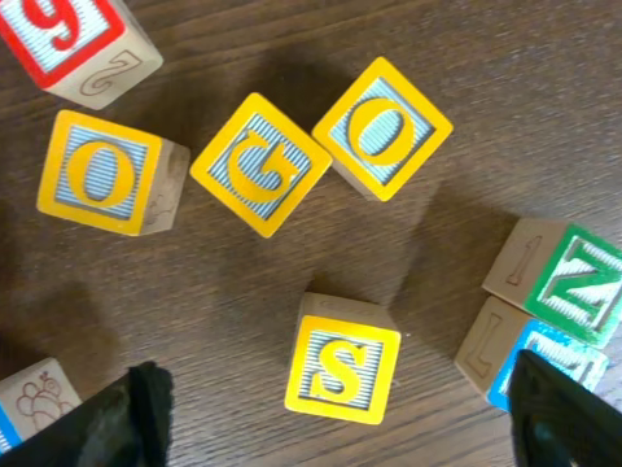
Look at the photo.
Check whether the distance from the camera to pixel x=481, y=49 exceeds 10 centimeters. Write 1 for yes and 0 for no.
1
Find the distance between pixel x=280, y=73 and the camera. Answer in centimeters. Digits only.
15.0
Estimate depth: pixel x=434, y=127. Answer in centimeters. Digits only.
12.1
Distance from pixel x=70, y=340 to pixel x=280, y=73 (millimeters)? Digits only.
125
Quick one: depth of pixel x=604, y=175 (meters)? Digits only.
0.151
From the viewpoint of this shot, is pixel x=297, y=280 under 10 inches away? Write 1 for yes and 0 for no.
1
